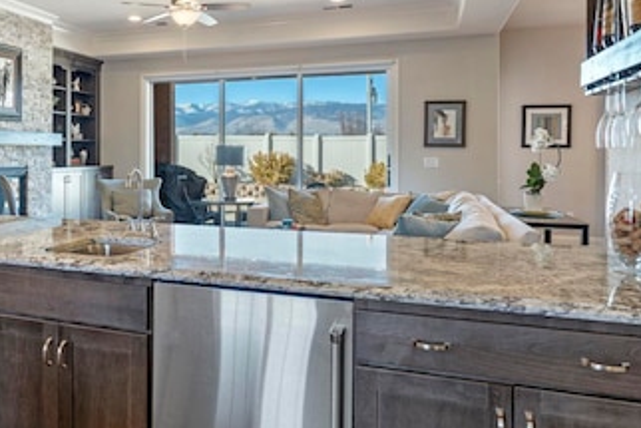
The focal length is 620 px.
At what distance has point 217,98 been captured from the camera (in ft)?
26.8

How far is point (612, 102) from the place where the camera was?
2262 mm

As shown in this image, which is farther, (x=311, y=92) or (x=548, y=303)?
(x=311, y=92)

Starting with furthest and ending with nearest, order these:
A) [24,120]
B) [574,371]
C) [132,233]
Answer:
[24,120] → [132,233] → [574,371]

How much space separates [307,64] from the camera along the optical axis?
7.58m

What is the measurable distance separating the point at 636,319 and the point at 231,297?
3.28ft

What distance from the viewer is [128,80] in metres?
8.08

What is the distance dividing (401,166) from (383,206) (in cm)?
135

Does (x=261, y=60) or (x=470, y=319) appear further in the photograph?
(x=261, y=60)

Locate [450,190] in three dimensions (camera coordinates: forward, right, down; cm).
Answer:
(743, 142, -30)

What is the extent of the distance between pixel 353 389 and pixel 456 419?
266 mm

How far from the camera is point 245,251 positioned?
2257mm

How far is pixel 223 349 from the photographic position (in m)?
1.87

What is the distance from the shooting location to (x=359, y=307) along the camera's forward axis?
1779 millimetres

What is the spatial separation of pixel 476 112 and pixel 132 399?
612 centimetres

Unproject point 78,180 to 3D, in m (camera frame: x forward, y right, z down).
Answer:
(7.43, -3.06, -0.42)

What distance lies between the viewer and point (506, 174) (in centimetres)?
787

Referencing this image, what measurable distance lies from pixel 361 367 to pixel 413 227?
1.93 metres

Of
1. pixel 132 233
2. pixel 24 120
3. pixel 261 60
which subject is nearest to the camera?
pixel 132 233

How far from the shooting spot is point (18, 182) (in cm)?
618

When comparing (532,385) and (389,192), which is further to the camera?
(389,192)

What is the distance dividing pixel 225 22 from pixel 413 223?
450cm

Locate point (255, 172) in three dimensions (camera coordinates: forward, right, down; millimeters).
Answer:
(6369, -687, -439)
